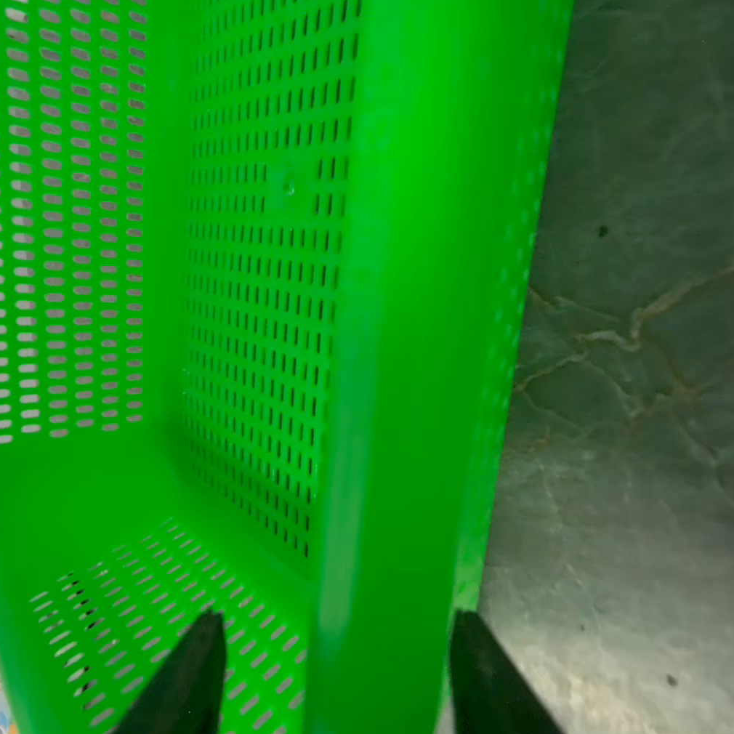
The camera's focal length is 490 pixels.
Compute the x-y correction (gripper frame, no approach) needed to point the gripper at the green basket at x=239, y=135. 0.040 m to the left, 0.073 m up
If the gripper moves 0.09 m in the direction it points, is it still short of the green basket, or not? Yes
